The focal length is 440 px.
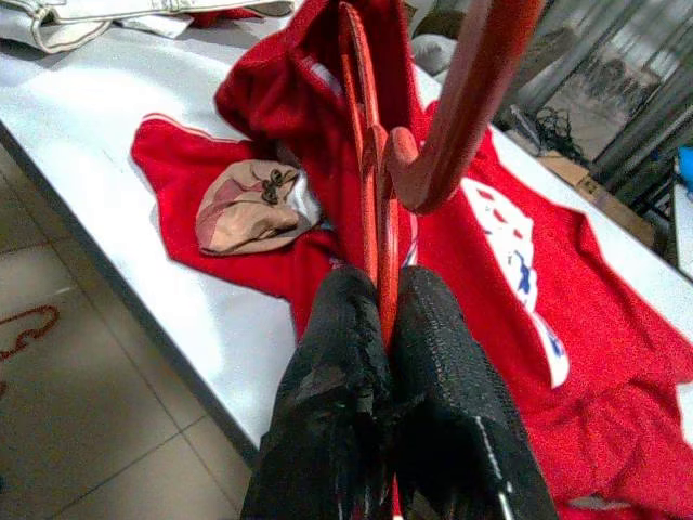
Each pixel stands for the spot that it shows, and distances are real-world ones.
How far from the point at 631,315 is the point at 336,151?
0.357 m

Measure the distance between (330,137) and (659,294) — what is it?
1.801 ft

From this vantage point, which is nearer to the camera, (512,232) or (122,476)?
(512,232)

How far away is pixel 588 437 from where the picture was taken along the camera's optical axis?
0.248 meters

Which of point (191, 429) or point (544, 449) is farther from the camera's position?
point (191, 429)

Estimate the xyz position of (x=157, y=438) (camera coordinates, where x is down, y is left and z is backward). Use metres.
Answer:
(0.363, 0.372, -0.871)

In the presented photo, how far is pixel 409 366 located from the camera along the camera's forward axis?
0.212 ft

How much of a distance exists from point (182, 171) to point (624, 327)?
403 millimetres

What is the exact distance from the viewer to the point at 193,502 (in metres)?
0.829

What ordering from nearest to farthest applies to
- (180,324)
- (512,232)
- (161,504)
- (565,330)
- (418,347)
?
(418,347)
(180,324)
(565,330)
(512,232)
(161,504)

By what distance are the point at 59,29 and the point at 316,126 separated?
8.97 inches

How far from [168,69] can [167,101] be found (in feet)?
0.188

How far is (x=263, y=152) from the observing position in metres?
0.340

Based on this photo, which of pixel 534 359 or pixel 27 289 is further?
pixel 27 289

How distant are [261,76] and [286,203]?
7.6cm

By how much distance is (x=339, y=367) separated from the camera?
0.199 feet

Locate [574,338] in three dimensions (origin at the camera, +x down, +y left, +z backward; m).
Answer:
(0.059, -0.160, -0.309)

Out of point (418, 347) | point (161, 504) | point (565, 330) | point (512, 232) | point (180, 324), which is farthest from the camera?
point (161, 504)

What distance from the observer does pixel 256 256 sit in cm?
26.1

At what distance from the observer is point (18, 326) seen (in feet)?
2.918

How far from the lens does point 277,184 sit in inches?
11.05

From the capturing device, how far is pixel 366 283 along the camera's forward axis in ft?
0.269

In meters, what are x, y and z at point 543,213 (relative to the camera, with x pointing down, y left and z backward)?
(-0.048, -0.233, -0.521)
